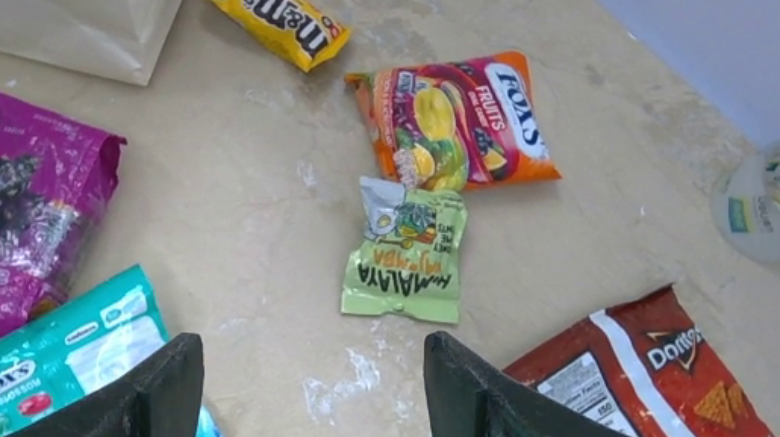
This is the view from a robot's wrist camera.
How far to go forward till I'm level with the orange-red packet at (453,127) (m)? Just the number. 0.296
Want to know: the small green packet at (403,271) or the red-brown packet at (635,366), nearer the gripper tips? small green packet
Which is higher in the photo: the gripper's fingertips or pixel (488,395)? the gripper's fingertips
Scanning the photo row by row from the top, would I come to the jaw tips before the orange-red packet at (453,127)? no
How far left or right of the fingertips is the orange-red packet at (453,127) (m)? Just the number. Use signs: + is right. +0.106
